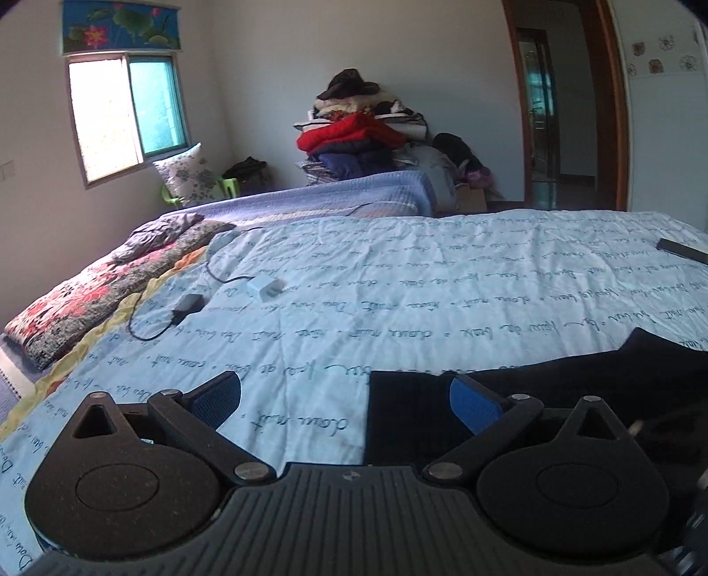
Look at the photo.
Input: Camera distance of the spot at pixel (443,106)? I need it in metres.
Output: The camera is 2.222 m from the spot at pixel (443,106).
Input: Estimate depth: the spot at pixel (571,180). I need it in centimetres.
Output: I'd say 335.4 cm.
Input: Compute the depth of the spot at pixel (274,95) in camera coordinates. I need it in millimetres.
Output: It's roughly 2489 mm from the lens.
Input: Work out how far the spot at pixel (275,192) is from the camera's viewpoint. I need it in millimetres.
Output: The depth is 1416 mm.
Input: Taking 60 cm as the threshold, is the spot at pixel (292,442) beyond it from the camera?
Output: no
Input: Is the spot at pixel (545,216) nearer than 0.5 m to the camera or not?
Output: no
